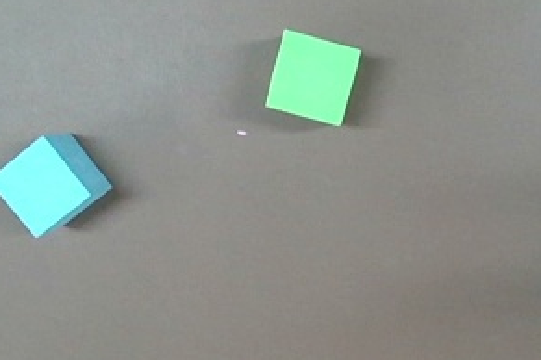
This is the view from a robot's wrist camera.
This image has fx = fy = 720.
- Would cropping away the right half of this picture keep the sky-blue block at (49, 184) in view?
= yes
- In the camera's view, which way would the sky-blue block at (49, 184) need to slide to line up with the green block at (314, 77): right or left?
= right
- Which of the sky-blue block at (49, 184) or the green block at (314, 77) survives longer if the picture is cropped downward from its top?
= the sky-blue block
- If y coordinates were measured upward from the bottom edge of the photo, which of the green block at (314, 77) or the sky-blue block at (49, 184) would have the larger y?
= the green block
